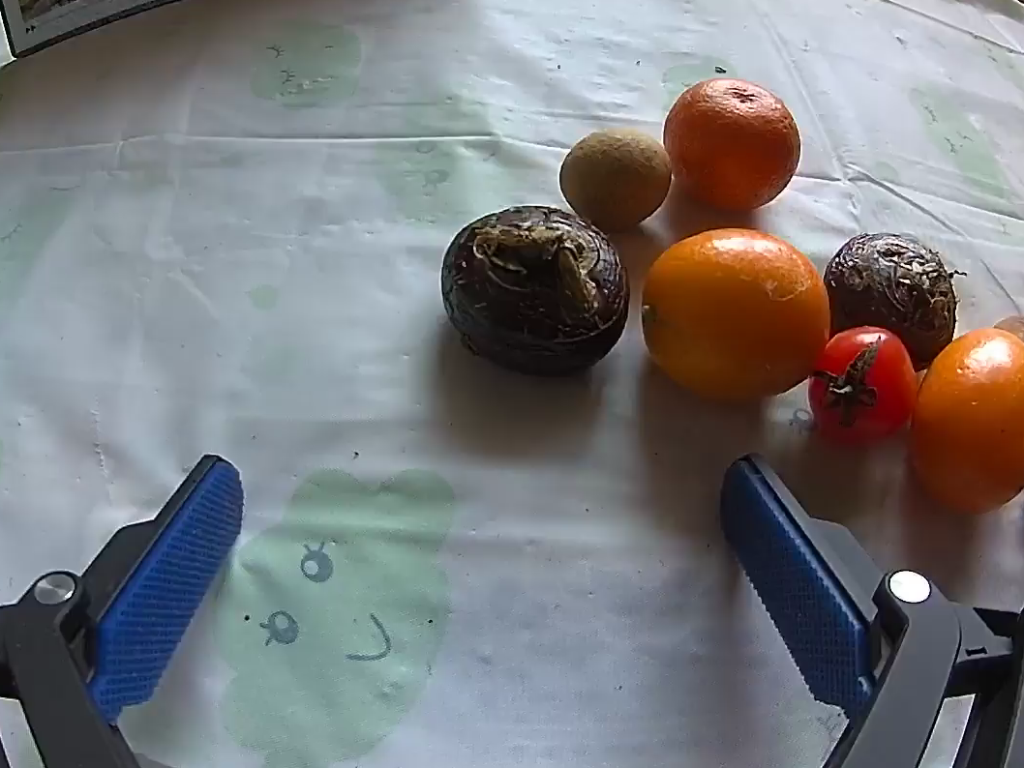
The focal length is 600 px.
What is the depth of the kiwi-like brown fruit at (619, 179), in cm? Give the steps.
Actual span ≈ 2.6 cm
Edge pixels: (580, 140), (653, 213)
Apparent span = √((653 − 580)² + (213 − 140)²) = 103 px
Distance = focal length × actual span / apparent span = 600 × 2.6 / 103 = 15.1 cm
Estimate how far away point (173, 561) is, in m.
0.080
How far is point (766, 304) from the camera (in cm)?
10.5
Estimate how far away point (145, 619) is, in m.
0.069
